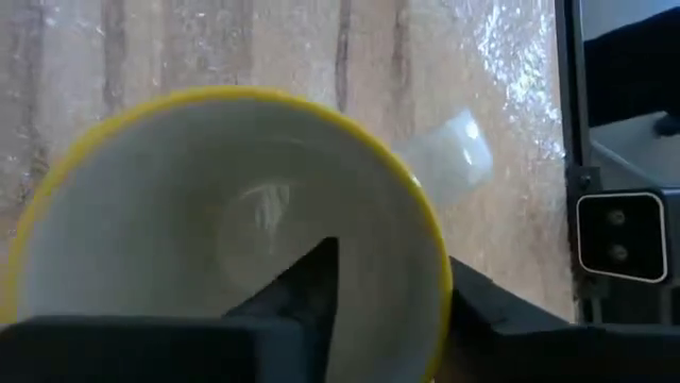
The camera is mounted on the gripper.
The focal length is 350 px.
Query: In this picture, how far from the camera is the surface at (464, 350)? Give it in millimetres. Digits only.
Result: 75
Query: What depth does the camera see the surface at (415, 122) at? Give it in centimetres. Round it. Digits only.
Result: 20
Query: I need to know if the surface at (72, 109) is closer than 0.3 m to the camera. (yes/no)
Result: yes
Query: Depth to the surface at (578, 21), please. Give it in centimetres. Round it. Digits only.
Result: 23
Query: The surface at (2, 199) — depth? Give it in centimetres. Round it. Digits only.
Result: 16
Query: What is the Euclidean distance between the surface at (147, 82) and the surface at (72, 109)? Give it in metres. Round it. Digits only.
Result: 0.04
